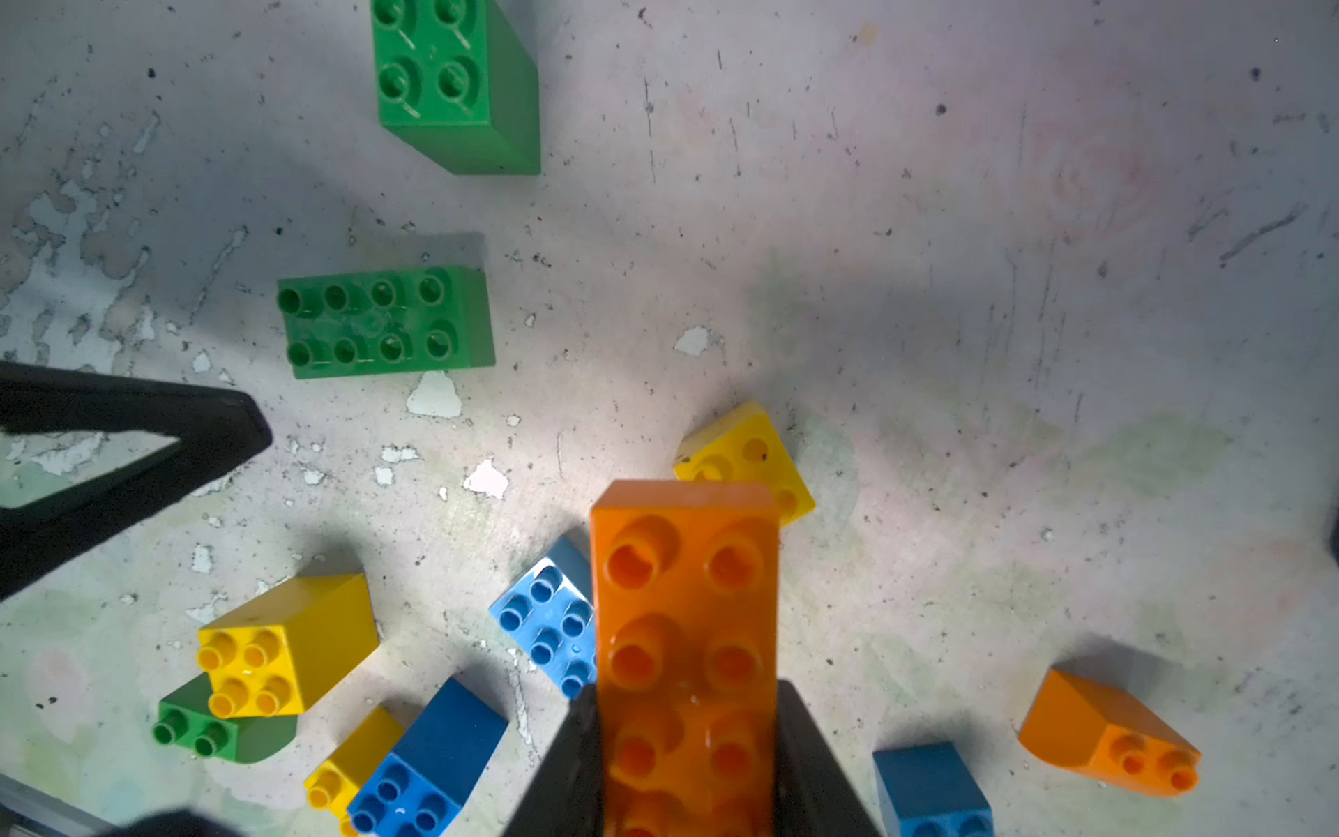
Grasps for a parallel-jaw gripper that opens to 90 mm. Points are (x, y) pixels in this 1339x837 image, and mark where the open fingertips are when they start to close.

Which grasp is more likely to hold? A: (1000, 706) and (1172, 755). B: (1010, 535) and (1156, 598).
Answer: A

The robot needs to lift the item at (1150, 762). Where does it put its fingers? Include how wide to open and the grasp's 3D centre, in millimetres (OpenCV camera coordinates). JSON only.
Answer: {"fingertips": [[1024, 782], [1156, 671]], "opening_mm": 62, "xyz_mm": [155, 104, 177]}

